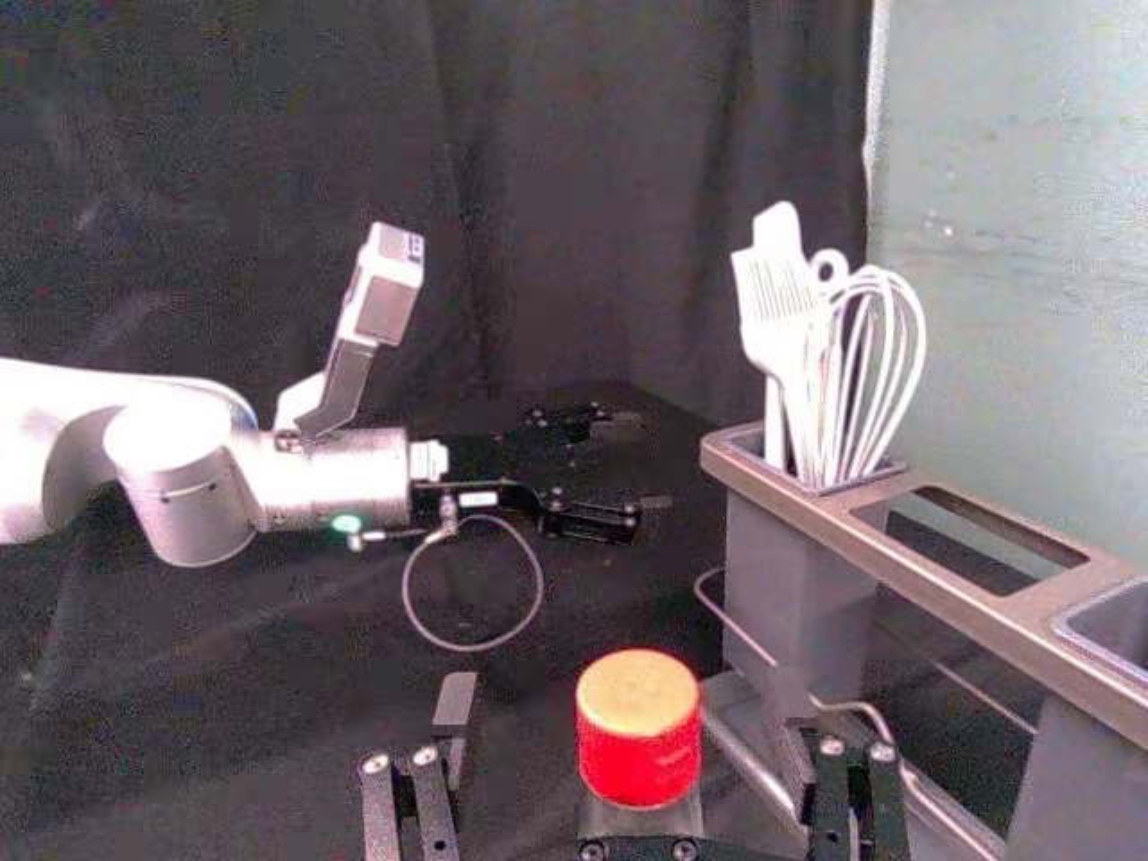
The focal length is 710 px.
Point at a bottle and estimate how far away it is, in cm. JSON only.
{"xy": [639, 698], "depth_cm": 16.3}
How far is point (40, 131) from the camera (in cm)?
62.7
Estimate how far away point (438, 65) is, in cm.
71.8
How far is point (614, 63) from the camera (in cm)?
77.1
